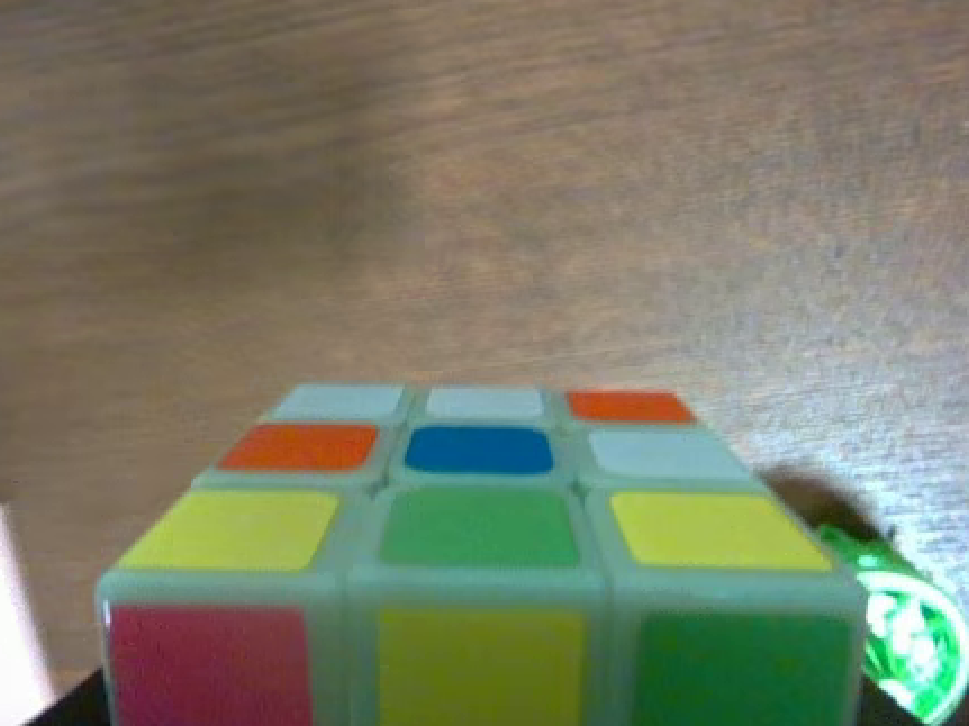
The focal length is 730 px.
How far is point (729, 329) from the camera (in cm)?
18.4
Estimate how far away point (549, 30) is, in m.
0.171
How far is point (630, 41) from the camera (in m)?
0.171
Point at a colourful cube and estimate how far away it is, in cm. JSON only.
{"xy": [738, 603], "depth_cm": 5.5}
